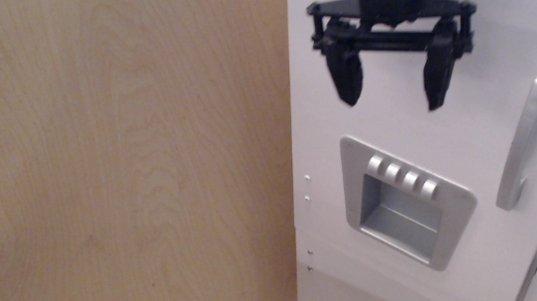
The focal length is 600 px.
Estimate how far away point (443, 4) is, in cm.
35.7
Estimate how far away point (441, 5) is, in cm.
35.6
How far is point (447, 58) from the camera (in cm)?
35.8
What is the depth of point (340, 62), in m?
0.385
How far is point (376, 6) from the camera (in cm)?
35.5
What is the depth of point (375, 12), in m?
0.357
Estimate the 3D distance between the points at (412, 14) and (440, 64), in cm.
3.4
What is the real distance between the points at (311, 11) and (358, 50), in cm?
3.8
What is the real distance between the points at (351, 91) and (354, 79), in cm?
0.9
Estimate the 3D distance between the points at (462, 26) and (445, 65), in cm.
2.4
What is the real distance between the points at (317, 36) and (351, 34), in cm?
2.2
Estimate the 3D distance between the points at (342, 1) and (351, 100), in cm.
6.5
